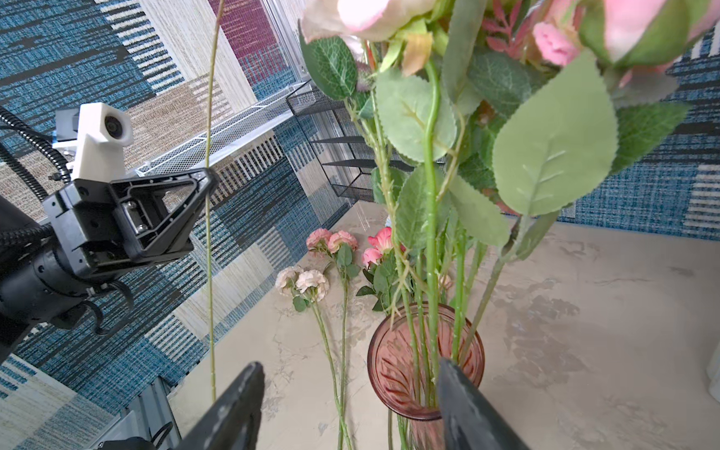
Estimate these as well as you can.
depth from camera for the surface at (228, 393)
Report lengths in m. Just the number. 0.077
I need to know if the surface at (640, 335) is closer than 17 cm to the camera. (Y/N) N
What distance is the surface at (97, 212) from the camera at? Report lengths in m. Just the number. 0.228
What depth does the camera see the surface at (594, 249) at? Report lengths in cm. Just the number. 50.6
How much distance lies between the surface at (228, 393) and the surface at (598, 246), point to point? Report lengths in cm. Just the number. 63.0
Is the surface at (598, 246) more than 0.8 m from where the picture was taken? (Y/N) N
